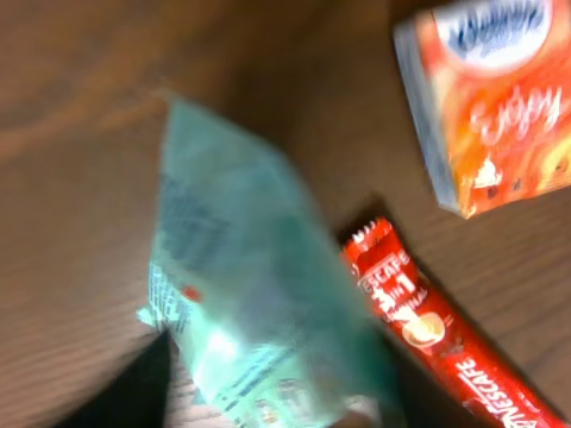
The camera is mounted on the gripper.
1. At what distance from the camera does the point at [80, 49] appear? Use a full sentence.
From the lens, the point at [80, 49] is about 15.4 cm away.
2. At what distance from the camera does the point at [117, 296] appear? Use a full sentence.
From the lens, the point at [117, 296] is about 17.9 cm away.
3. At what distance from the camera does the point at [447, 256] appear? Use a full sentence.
From the lens, the point at [447, 256] is about 17.8 cm away.
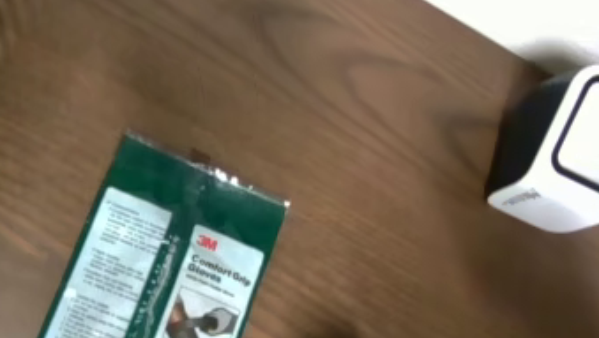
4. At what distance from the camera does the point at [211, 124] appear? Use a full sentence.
From the lens, the point at [211, 124] is about 45.4 cm away.
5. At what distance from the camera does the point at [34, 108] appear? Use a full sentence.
From the lens, the point at [34, 108] is about 39.9 cm away.
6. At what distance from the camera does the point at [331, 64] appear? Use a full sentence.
From the lens, the point at [331, 64] is about 51.0 cm away.
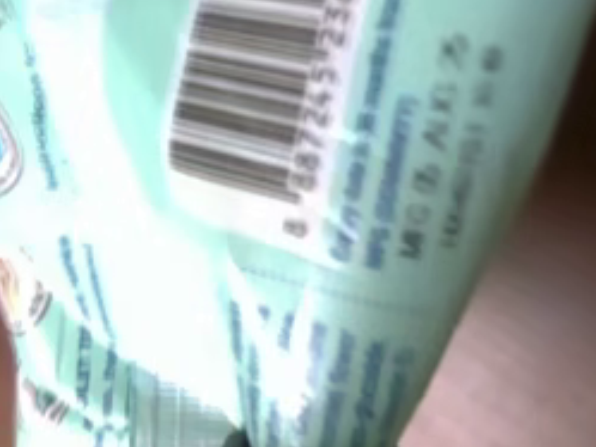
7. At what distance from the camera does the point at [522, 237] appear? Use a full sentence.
From the lens, the point at [522, 237] is about 17.8 cm away.
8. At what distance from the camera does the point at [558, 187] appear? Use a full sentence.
From the lens, the point at [558, 187] is about 17.2 cm away.
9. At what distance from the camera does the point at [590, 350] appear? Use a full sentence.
From the lens, the point at [590, 350] is about 17.6 cm away.
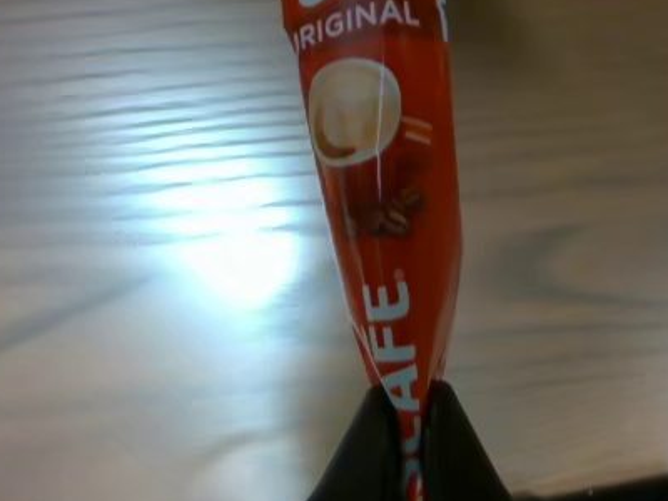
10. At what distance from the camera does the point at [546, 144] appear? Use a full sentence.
From the lens, the point at [546, 144] is about 17.9 cm away.
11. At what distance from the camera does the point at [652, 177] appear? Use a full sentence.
From the lens, the point at [652, 177] is about 19.0 cm away.
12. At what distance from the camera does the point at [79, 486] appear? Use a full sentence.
From the lens, the point at [79, 486] is about 26.3 cm away.
